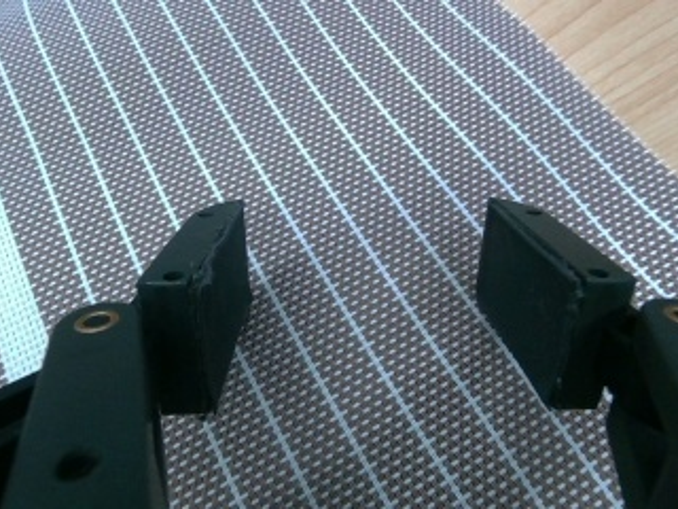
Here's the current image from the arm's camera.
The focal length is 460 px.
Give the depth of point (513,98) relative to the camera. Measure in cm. about 13.4 cm
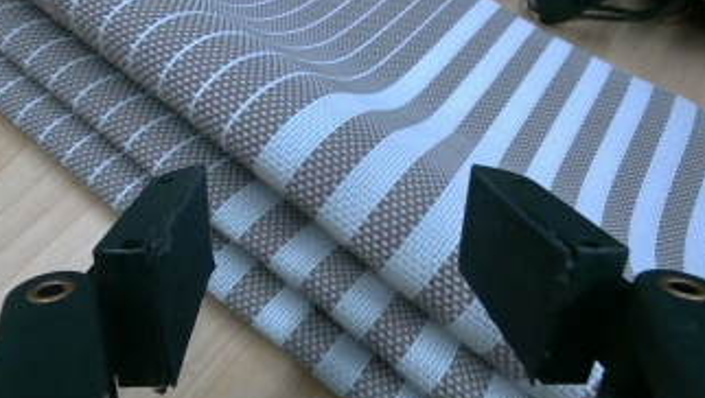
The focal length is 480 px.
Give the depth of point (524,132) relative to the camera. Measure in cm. about 22.3 cm
